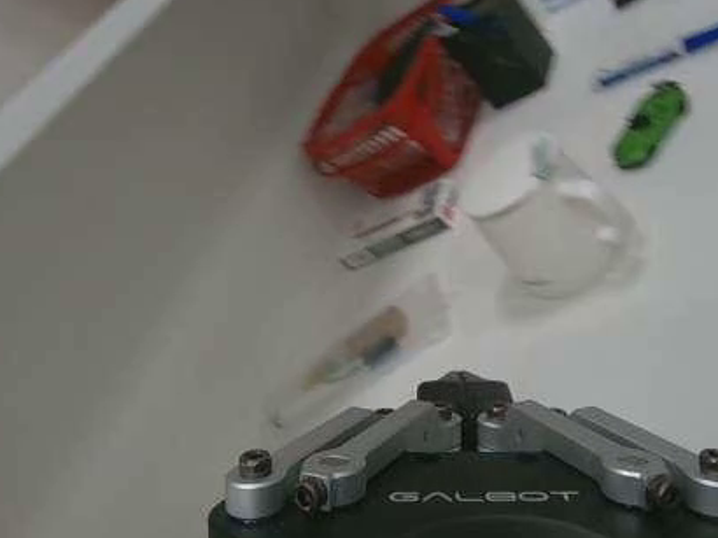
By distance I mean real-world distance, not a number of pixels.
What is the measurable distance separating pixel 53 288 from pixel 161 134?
193mm

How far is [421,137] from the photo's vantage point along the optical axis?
73.0 centimetres

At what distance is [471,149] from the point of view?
0.765m

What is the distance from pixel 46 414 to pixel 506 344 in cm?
36.8

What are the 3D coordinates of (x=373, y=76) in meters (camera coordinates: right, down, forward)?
(0.021, -0.263, 0.931)

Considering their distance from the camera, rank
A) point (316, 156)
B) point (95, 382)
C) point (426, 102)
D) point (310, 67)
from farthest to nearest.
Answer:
point (310, 67), point (316, 156), point (426, 102), point (95, 382)

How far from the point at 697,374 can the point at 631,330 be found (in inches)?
2.53

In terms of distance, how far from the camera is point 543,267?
1.586 ft

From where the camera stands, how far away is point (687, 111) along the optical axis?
0.536 m

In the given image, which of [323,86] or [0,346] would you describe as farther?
[323,86]

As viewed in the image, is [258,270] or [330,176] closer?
[258,270]

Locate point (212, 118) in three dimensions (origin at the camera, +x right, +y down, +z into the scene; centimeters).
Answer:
(-15.6, -16.3, 75.4)

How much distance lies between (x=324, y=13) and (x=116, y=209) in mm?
431

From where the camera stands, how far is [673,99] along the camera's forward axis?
1.742 ft

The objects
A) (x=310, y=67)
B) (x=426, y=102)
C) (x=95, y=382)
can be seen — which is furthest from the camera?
(x=310, y=67)

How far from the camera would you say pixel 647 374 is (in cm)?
40.0

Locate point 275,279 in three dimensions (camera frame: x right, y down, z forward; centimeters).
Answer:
(-8.8, 1.1, 75.9)

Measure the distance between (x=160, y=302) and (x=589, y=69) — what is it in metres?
0.490

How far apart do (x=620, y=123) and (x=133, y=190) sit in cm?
45.6

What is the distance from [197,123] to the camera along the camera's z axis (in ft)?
2.422

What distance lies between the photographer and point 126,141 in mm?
679

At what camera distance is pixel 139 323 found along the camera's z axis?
645 millimetres

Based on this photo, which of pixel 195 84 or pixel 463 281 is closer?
pixel 463 281
